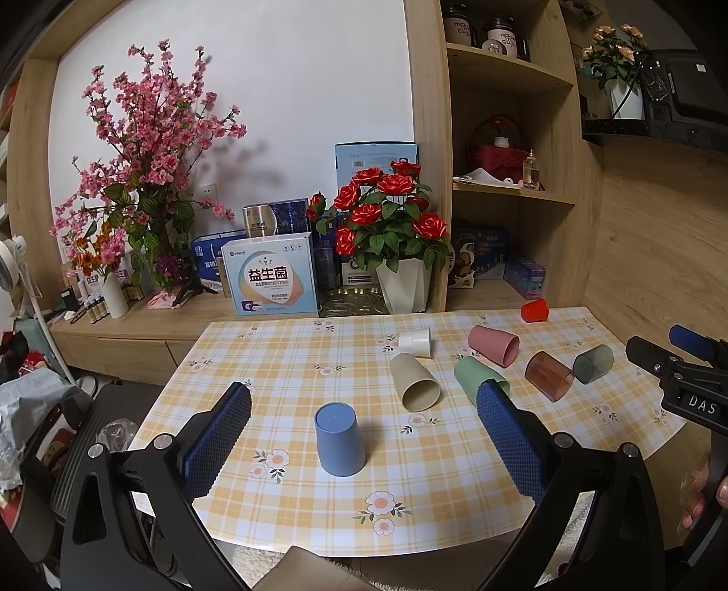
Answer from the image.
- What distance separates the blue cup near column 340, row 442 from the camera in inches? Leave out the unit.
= 12.6
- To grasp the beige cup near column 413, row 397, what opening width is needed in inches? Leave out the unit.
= 2.5
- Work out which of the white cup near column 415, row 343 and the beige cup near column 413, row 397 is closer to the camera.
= beige cup
